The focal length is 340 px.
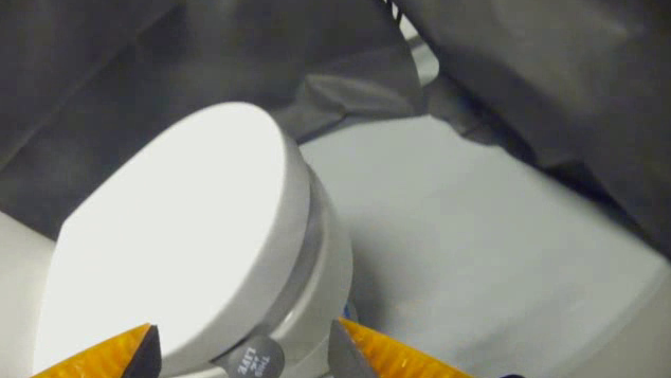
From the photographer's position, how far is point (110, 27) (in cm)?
64.0

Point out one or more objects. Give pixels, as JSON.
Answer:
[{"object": "toilet lid", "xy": [179, 232]}, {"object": "bowl", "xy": [316, 286]}]

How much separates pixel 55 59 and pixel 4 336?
0.781 m

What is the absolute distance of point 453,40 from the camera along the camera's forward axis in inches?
22.01

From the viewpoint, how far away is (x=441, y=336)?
1.704 ft

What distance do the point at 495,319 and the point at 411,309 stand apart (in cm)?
16.3

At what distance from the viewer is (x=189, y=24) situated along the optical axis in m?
0.756

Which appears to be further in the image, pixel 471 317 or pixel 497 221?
pixel 497 221

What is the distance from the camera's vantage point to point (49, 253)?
42.2cm

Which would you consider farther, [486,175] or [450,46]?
[486,175]

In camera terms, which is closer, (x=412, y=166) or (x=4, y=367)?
(x=4, y=367)

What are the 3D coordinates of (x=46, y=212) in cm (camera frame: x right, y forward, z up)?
(-96.9, 85.0, -9.1)

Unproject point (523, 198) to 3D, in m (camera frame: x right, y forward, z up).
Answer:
(0.399, 0.630, -0.020)

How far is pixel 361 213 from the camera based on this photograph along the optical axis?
0.764 metres

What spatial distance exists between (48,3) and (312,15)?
0.705 metres

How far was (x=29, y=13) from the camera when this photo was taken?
0.465 meters

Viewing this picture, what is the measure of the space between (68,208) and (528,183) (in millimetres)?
1342

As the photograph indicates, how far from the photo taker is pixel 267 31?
843mm
